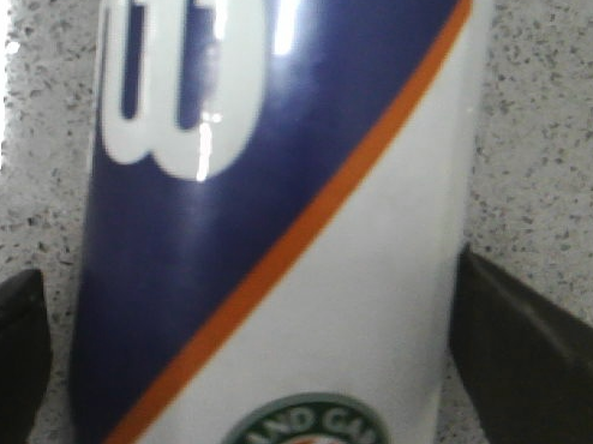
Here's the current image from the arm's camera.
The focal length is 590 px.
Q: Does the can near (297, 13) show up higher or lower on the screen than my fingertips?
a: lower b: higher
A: b: higher
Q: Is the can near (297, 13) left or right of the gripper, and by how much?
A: Right 0.2 inches.
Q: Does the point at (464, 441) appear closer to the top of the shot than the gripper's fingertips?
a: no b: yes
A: a: no
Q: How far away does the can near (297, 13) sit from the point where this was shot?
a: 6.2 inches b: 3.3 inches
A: b: 3.3 inches
